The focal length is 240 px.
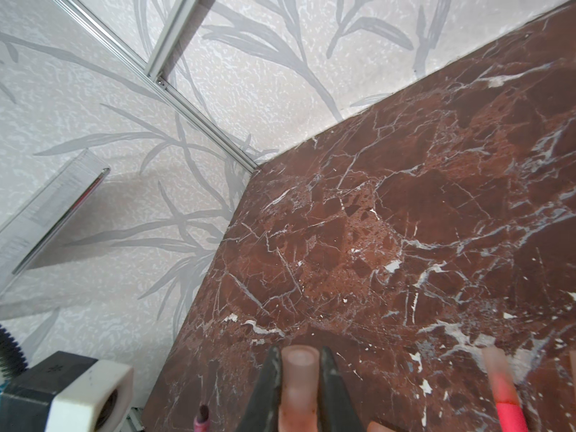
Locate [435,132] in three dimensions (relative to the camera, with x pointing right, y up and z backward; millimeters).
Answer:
(230, 122, -371)

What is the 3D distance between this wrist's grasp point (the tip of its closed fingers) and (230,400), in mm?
376

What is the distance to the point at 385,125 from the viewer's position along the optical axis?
46.9cm

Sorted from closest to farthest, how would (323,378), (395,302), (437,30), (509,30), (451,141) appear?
1. (323,378)
2. (395,302)
3. (451,141)
4. (509,30)
5. (437,30)

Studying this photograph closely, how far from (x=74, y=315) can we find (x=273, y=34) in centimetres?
73.2

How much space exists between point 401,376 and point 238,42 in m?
0.668

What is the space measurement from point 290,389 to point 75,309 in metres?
0.701

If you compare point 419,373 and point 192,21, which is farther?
point 192,21

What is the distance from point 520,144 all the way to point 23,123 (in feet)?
2.934

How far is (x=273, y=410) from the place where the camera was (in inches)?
2.44

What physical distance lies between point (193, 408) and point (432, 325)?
42.8 centimetres

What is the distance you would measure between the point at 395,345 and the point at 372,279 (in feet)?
0.263

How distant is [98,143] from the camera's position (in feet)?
2.077

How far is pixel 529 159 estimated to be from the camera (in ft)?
0.847

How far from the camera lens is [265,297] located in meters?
0.457

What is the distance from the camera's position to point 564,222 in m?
0.211

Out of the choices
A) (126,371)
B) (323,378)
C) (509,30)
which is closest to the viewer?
(323,378)

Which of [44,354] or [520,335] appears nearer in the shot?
[520,335]

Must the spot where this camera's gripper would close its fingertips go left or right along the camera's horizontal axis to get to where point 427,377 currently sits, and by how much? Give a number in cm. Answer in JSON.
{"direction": "right", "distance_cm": 13.0}

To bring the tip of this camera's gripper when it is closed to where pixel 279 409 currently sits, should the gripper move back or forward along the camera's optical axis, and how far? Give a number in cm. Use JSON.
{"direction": "back", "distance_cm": 3.1}

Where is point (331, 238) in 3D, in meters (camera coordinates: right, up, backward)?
(0.074, -0.036, -0.415)

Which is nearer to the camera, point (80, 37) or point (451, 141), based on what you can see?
point (451, 141)

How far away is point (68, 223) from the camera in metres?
0.572

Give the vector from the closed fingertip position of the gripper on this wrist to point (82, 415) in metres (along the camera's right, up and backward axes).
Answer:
(-0.100, -0.038, -0.024)

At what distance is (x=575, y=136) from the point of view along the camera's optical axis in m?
0.239

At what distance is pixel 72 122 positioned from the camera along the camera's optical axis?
60.5cm

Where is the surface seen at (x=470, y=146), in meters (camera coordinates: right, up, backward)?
(0.243, 0.086, -0.316)
